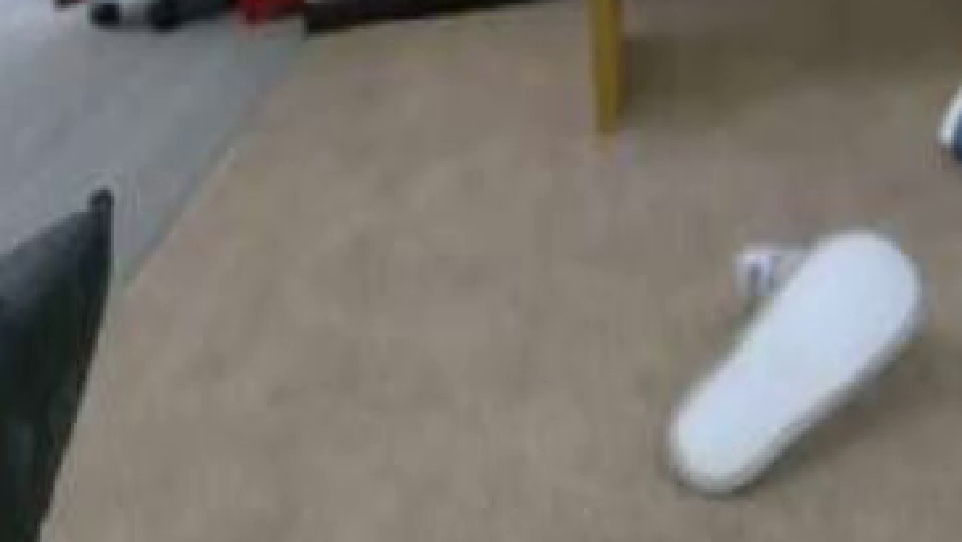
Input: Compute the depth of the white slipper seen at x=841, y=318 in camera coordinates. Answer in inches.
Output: Measured from the camera, the white slipper seen at x=841, y=318 is 39.4 in away.
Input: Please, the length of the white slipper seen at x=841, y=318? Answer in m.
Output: Tip to tip, the white slipper seen at x=841, y=318 measures about 0.235 m.
